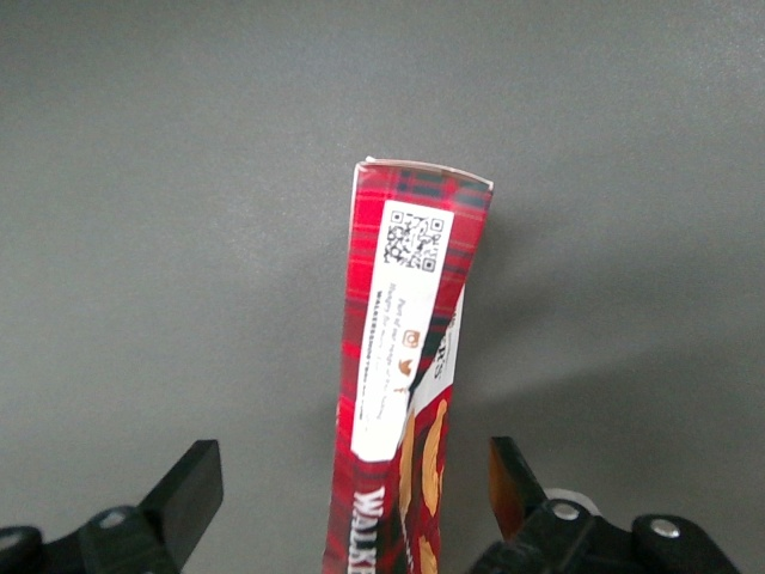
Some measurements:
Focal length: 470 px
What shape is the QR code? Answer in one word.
Square

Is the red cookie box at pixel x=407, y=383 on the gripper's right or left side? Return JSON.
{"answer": "right"}

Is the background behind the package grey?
Yes, it is grey.

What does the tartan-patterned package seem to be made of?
It seems to be made of thin printed cardboard.

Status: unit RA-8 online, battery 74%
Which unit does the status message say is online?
Unit RA-8

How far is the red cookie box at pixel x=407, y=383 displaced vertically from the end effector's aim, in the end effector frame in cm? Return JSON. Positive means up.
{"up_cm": 3.3}

